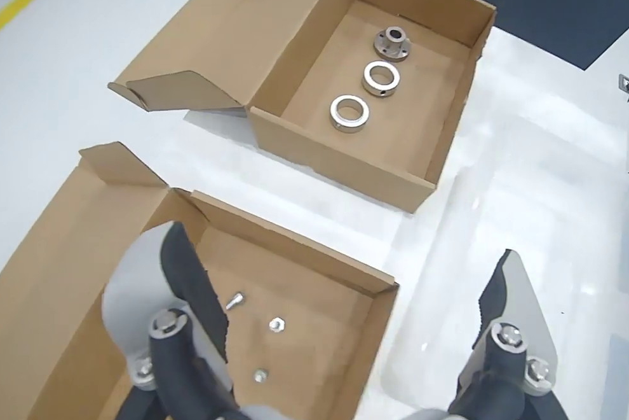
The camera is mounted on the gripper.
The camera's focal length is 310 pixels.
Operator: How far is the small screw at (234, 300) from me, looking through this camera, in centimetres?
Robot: 31.3 centimetres
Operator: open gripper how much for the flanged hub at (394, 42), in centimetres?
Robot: 4.6 centimetres
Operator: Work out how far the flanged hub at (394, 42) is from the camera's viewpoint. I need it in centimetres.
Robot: 42.4 centimetres
